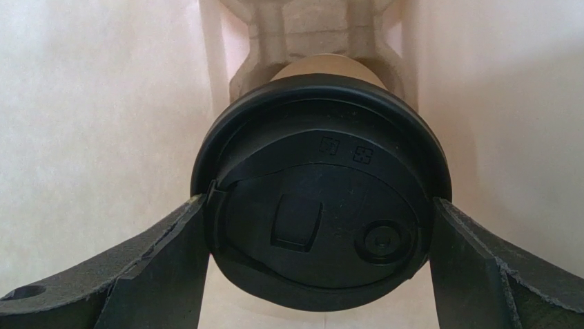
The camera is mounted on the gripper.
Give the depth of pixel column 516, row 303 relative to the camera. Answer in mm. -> 78 millimeters
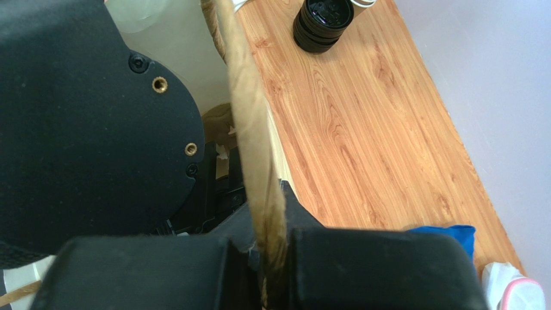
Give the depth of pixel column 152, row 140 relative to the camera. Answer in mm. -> 102 millimeters
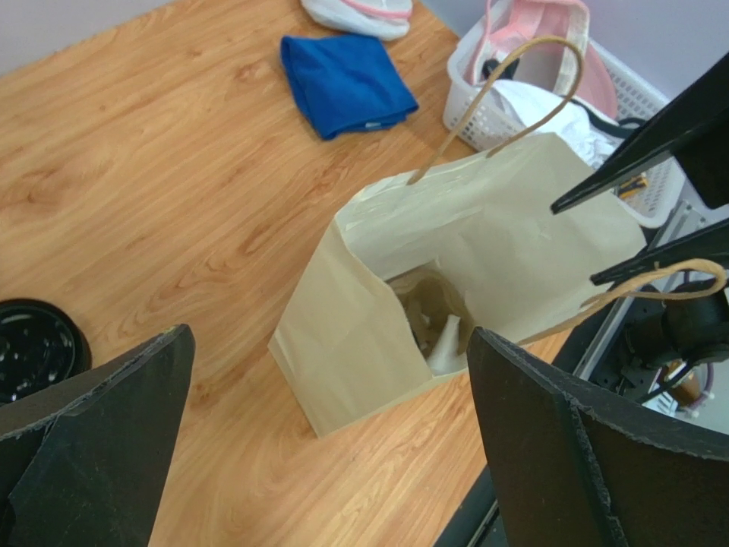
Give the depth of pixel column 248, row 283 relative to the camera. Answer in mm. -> 543 millimeters
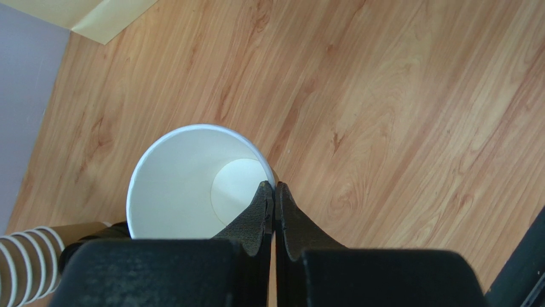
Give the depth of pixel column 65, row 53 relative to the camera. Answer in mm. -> 485 millimeters
